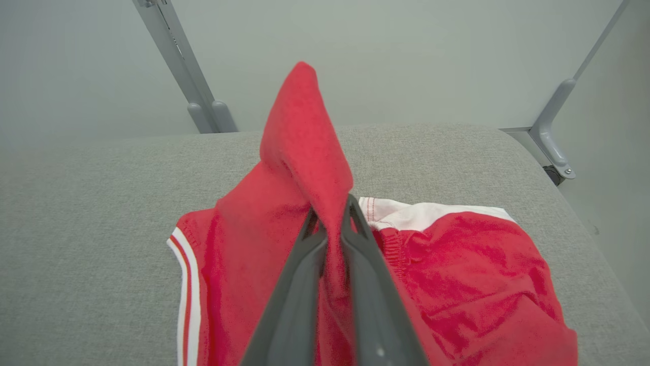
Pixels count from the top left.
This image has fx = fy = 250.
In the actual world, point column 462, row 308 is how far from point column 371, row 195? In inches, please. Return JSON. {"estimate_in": 5.7}
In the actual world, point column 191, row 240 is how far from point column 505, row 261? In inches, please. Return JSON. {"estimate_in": 10.3}
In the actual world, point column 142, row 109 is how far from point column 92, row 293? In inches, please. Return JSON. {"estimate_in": 24.4}
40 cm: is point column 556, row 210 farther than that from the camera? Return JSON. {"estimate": false}
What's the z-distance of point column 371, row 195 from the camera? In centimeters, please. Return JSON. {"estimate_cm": 28.2}
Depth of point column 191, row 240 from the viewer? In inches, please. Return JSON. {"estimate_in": 8.5}
